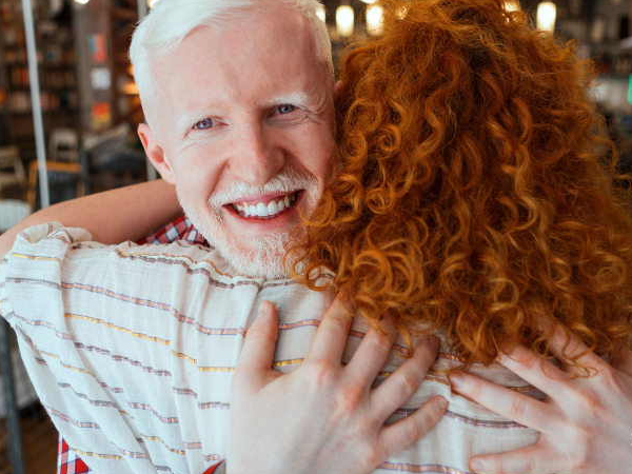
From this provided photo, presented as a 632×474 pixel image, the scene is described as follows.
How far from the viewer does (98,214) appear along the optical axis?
114cm

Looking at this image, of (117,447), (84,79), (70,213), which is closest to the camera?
(117,447)

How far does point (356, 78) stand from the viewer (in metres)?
0.92

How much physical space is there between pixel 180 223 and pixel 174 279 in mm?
484

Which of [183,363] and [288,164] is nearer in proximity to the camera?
[183,363]

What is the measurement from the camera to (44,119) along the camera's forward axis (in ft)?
32.5

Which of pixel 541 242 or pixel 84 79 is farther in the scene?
pixel 84 79

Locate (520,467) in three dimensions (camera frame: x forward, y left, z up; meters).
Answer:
(0.67, -0.25, -0.28)

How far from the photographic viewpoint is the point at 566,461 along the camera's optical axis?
2.24 ft

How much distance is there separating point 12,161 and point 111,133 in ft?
14.9

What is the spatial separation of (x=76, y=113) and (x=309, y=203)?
10.9 m

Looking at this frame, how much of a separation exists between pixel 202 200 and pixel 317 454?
48cm

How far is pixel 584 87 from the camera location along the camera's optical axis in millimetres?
865

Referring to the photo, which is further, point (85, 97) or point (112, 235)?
point (85, 97)

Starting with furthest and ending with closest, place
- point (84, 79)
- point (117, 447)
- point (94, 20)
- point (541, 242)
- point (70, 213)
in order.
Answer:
1. point (84, 79)
2. point (94, 20)
3. point (70, 213)
4. point (117, 447)
5. point (541, 242)

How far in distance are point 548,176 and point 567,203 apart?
0.05 m

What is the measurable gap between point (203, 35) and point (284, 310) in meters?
0.45

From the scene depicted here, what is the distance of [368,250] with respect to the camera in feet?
2.24

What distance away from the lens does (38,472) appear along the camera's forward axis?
3173 mm

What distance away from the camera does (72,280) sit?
84cm

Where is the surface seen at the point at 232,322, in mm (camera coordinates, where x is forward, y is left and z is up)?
(735, 113, -115)

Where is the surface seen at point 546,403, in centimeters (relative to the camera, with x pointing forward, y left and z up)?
(71, -30, -22)

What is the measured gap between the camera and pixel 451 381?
70 cm
